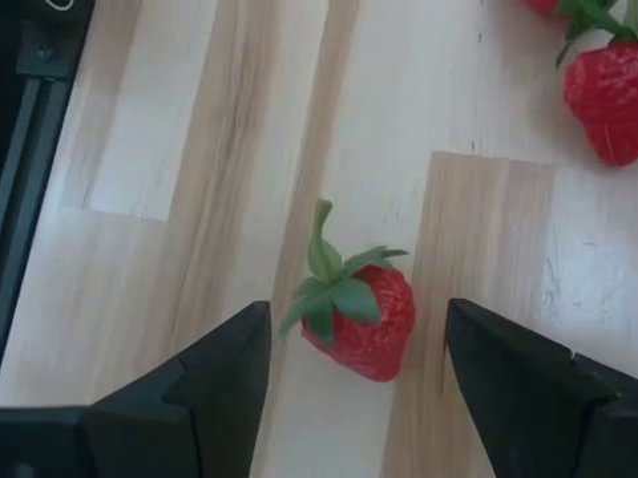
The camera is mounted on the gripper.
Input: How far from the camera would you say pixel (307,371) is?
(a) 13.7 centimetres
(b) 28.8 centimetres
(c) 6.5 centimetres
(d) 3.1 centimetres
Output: a
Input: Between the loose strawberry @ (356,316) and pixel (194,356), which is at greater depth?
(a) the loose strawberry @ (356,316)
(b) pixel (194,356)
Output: a
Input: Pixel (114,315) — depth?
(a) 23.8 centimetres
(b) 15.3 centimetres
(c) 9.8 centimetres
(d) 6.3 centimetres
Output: b
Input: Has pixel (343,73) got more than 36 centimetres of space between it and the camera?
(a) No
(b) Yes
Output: a
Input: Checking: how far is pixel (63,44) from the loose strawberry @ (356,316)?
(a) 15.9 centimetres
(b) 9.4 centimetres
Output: a
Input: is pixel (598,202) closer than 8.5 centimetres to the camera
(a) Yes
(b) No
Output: b
